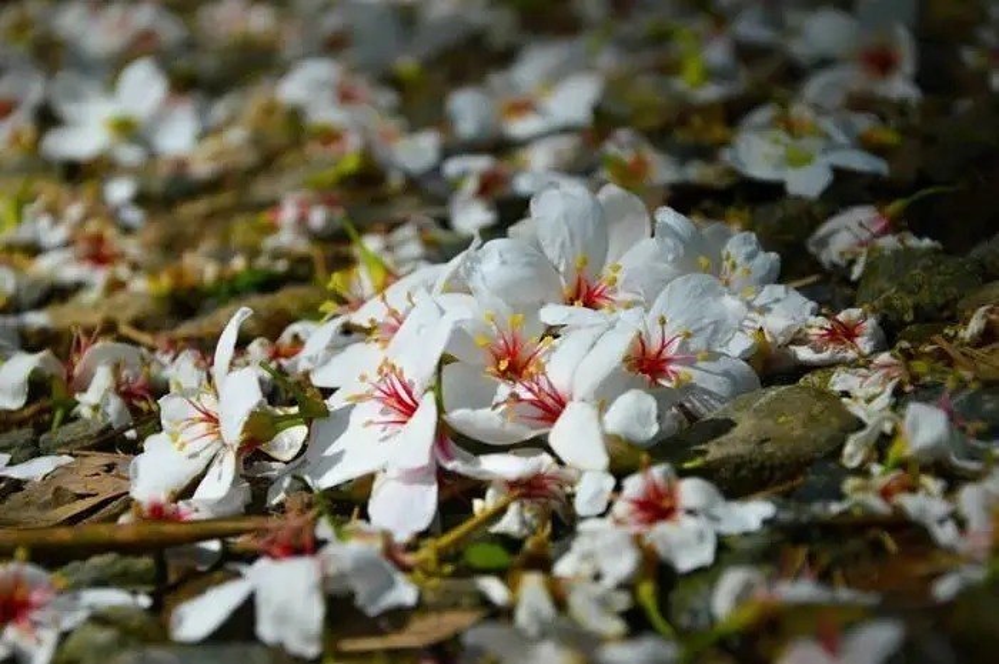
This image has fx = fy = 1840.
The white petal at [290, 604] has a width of 12 millimetres.
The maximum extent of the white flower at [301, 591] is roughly 42 millimetres.
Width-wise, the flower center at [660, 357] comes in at 13 millimetres.
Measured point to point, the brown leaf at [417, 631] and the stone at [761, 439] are 79 millimetres apart.
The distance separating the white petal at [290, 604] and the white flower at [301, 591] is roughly 3 millimetres.
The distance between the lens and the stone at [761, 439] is 361 millimetres.
